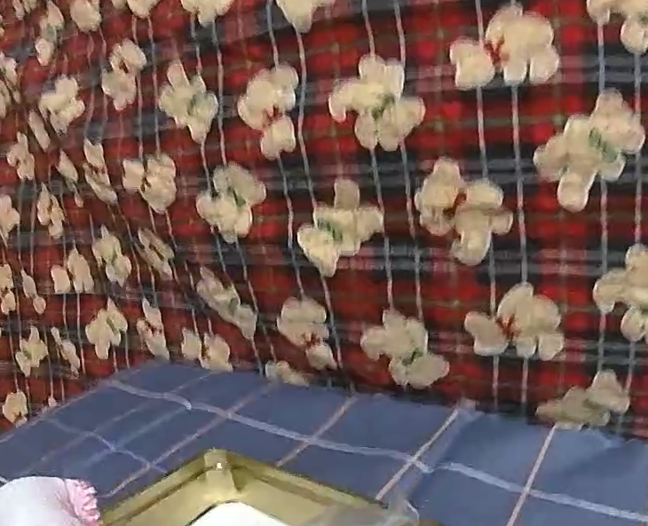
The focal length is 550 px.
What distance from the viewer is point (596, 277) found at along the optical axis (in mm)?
355

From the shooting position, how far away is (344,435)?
41.7 centimetres

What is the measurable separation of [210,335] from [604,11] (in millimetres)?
487

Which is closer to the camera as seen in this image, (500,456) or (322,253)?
(500,456)

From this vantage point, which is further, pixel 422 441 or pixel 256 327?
pixel 256 327

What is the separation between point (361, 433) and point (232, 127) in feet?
0.94

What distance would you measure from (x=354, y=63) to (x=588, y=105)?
17.3 centimetres

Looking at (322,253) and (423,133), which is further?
(322,253)

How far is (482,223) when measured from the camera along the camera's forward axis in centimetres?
38.8

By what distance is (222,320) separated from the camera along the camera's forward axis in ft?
1.86

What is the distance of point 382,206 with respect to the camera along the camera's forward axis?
423 mm

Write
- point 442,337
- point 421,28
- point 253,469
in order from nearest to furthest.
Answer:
point 253,469, point 421,28, point 442,337

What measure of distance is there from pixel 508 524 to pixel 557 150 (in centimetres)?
24.9

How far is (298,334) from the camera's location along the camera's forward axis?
0.51m

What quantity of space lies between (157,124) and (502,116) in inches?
12.81

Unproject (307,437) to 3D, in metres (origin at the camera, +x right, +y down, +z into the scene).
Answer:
(-0.014, 0.139, 0.420)

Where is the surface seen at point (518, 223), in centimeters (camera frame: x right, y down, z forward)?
(13.7, -3.3, 37.5)

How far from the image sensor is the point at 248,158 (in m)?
0.47

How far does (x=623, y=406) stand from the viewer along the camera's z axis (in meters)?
0.37

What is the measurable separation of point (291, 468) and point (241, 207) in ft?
0.77

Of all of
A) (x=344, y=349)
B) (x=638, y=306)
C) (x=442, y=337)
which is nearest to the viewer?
(x=638, y=306)

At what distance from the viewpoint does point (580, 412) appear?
38.7cm

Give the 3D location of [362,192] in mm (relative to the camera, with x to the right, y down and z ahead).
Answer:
(30, -56, 427)
